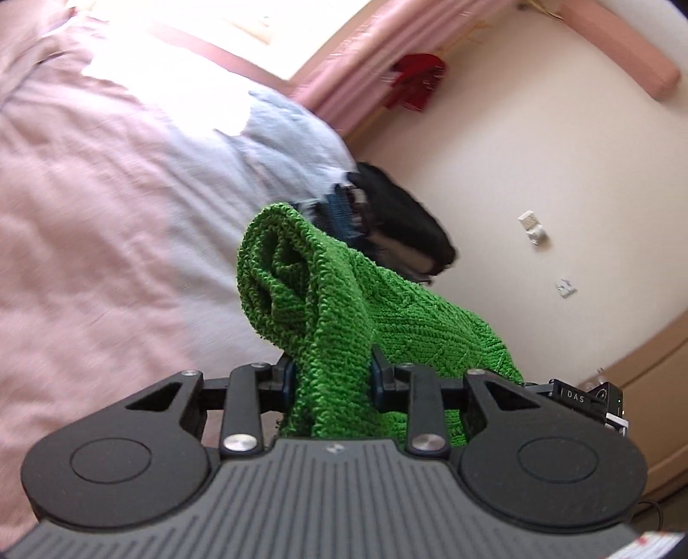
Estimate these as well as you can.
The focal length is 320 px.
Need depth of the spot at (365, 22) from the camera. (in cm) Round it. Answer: Looks like 144 cm.
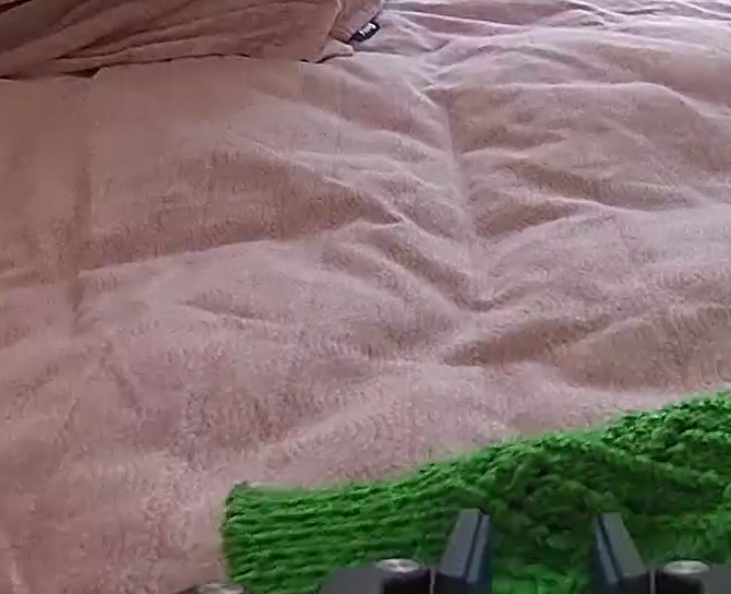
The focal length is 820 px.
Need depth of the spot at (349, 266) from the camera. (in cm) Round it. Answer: Looks like 36 cm.
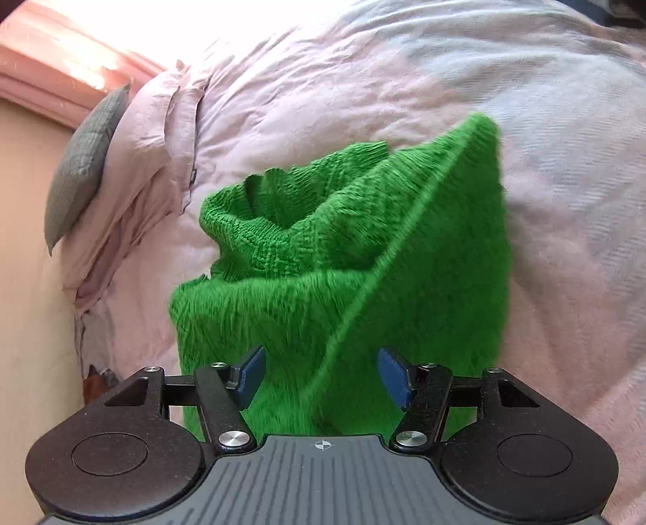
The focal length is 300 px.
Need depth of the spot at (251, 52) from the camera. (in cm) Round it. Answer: Looks like 57 cm.
